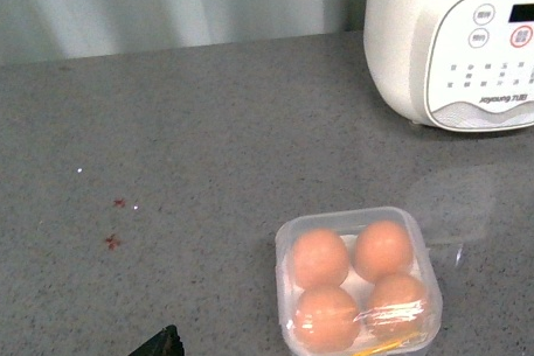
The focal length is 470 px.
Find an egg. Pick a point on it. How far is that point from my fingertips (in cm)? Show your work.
Where the fingertips would meet: pixel (371, 344), depth ≈ 10.2 cm
Egg: pixel (383, 251), depth ≈ 30.5 cm
Forward = object depth - fingertip depth = 30.5 - 10.2 = 20.3 cm
Right of the fingertips ≈ 2.6 cm
Down from the fingertips ≈ -1.8 cm
Total distance = √(forward² + right² + down²) = √(20.3² + 2.6² + (-1.8)²) = 20.5 cm
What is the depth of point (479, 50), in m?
0.394
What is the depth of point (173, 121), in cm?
50.5
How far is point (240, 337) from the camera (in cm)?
32.8
